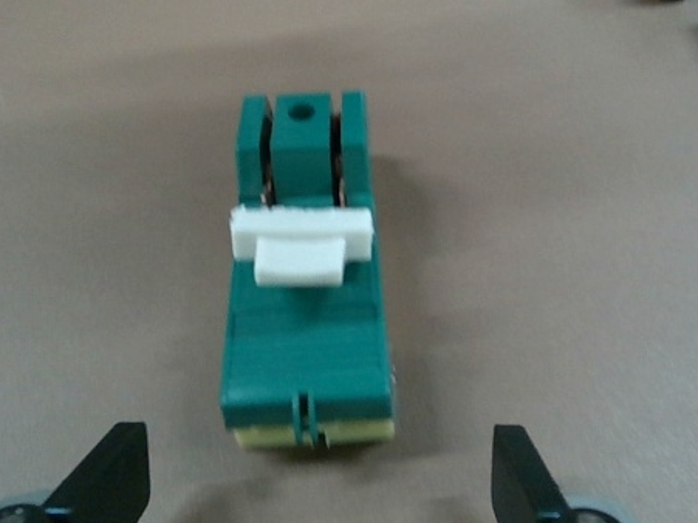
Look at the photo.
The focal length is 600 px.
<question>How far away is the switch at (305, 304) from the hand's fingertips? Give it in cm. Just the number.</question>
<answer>4.3</answer>
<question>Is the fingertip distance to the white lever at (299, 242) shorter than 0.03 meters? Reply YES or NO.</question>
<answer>NO</answer>
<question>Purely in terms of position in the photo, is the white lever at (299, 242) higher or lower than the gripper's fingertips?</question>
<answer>higher</answer>
